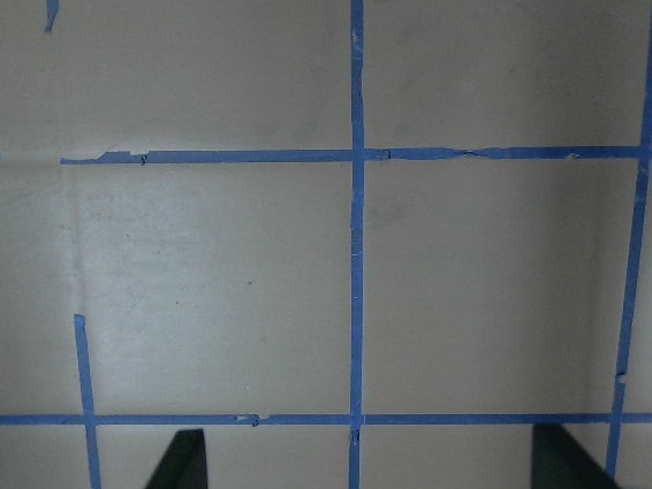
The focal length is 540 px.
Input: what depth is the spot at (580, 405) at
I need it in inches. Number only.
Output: 19.1
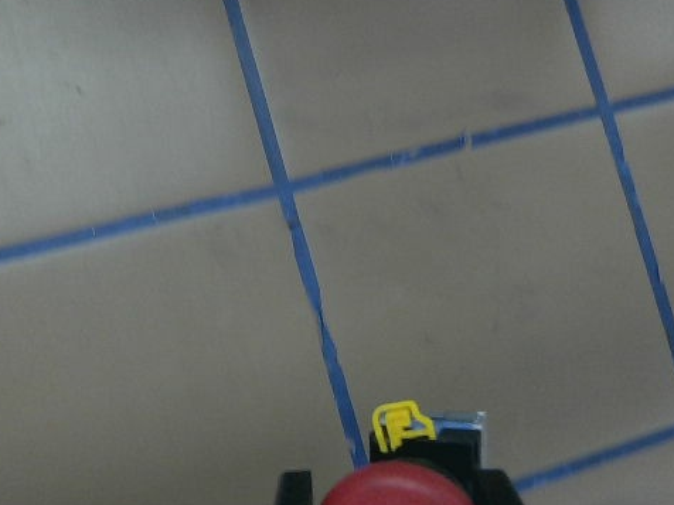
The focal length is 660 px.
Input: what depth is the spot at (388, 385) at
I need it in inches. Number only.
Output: 17.0
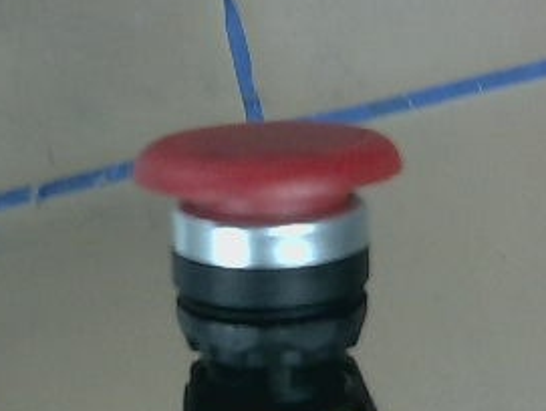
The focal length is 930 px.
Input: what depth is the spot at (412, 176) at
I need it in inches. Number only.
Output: 20.0
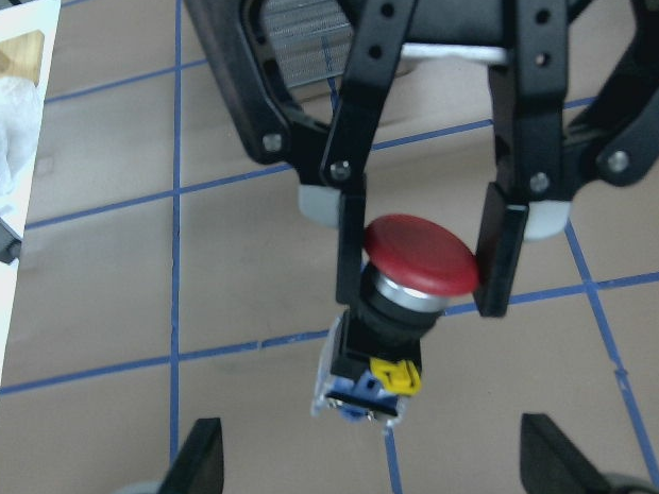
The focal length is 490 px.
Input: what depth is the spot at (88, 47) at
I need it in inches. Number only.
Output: 28.9
